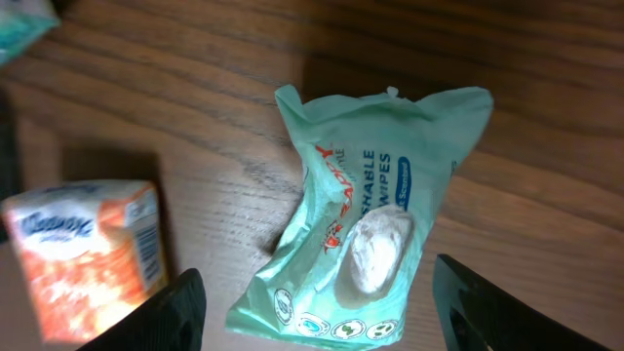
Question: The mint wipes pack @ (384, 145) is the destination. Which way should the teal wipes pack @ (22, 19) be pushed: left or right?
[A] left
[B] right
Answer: B

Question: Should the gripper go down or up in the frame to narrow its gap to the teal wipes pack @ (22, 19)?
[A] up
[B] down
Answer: A

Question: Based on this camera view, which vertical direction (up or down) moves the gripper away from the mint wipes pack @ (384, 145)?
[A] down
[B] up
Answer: A

